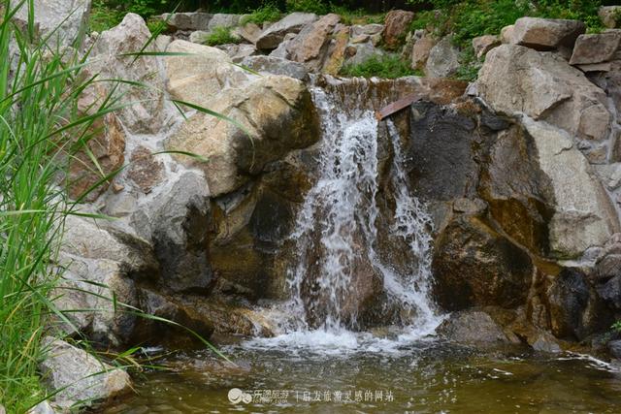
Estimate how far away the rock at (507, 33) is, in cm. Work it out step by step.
Opposite edges: (508, 25), (505, 43)
Physical size ~ 22.4 cm
Apparent size = sqrt((508 - 505)**2 + (43 - 25)**2) = 18 px
Focal length ~ 700 px
Distance from the camera = focal length * physical size / apparent size = 700 * 22.4 / 18 = 871.1 cm
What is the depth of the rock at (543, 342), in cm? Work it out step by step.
Opposite edges: (530, 344), (559, 344)
Physical size ~ 27.5 cm
Apparent size = 559 - 530 = 29 px
Distance from the camera = focal length * physical size / apparent size = 700 * 27.5 / 29 = 663.8 cm
